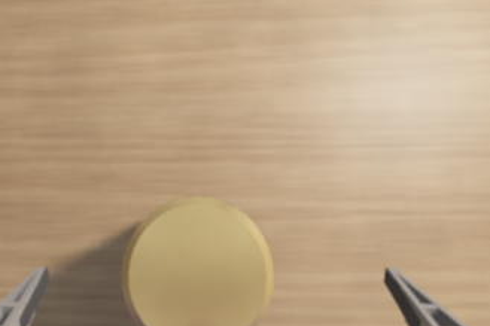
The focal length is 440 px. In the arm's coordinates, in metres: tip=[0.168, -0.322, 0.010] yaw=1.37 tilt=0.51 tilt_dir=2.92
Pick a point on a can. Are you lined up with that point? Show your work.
Can: at (197, 276)
Spot straight below the gripper: (209, 249)
Error right in the picture ~ -0.007 m
Error up in the picture ~ -0.013 m
Picture right, in the arm's axes = (cos(yaw), sin(yaw)) = (cos(1.37), sin(1.37)) = (0.199, 0.980)
Picture up, in the arm's axes = (-sin(yaw), cos(yaw)) = (-0.980, 0.199)
Move = error right * picture right + error up * picture up = -0.007 * (0.199, 0.980) + (-0.013) * (-0.980, 0.199) = (0.011, -0.009) m
Goal = tip + move = (0.168, -0.322) + (0.011, -0.009) = (0.179, -0.331) m
Length of the move = sqrt(0.011**2 + (-0.009)**2) = 0.014 m
Lined up (within 0.02 m)? 0.014 < 0.02, so yes
